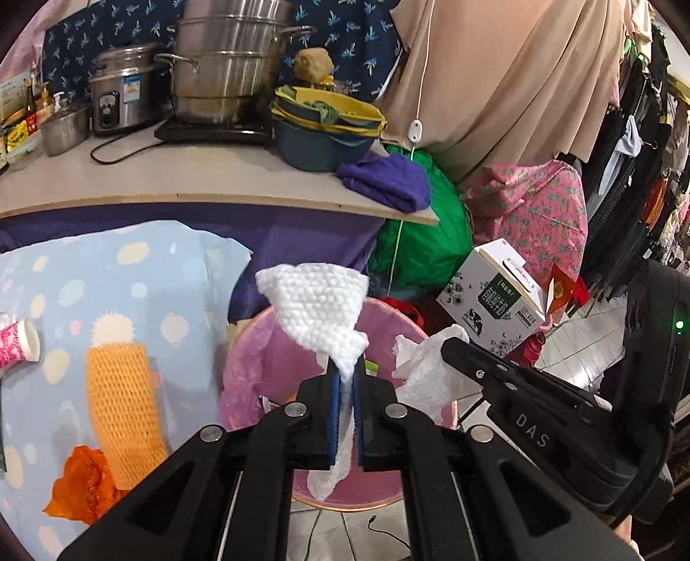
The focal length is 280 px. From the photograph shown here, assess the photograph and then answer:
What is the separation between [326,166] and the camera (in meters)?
0.520

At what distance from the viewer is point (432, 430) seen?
0.066m

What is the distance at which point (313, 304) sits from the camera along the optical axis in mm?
117

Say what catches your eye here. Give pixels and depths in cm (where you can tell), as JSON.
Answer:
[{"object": "shelf", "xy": [168, 190], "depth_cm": 37.4}, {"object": "blue spotted cloth", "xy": [122, 270], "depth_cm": 28.0}, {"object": "orange foam net", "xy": [122, 411]}, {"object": "pink-lined trash bin", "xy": [256, 352], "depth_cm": 26.8}, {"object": "purple cloth", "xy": [386, 182], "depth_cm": 48.7}, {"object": "white paper towel", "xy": [319, 302], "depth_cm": 11.6}]

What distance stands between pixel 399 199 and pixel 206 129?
44.5 centimetres

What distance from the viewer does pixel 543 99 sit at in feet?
1.938

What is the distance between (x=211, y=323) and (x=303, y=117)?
374mm

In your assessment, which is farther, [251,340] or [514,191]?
[514,191]

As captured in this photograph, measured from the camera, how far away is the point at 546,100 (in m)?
0.587

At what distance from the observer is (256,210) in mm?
536

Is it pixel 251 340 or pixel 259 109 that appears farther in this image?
pixel 259 109

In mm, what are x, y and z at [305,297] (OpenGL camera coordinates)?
(-17, -7, -118)

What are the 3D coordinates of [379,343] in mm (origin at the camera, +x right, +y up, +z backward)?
(47, -86, -370)

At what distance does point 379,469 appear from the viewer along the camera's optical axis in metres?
0.064

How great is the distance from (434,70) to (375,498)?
0.967m

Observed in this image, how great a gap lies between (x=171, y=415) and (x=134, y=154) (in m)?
0.553

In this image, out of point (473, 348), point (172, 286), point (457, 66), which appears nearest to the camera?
point (473, 348)

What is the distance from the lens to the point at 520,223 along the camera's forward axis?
880mm
